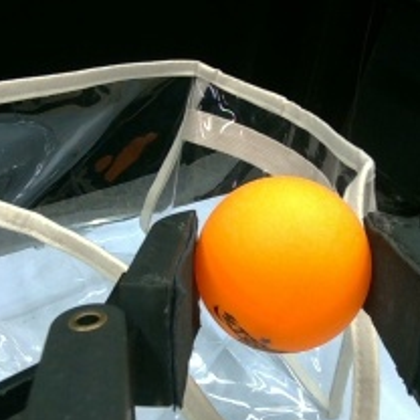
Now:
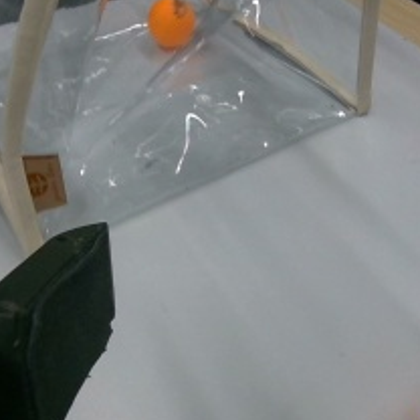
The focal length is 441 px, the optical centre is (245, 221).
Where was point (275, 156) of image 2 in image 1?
out of view
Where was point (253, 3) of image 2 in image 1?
hidden
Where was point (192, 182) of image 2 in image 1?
out of view
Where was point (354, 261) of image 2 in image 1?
out of view
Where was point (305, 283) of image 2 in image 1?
out of view
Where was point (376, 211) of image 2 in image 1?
out of view
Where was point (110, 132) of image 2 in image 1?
out of view
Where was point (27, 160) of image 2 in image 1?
out of view
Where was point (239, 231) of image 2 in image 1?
out of view
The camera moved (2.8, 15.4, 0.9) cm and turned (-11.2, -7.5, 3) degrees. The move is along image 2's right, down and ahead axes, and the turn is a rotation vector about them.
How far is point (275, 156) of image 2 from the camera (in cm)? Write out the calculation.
In image 1: out of view, so can't triangulate
Estimated depth ~ 29.8 cm
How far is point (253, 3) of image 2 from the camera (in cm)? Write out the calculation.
In image 1: hidden, so can't triangulate
Estimated depth ~ 43.4 cm
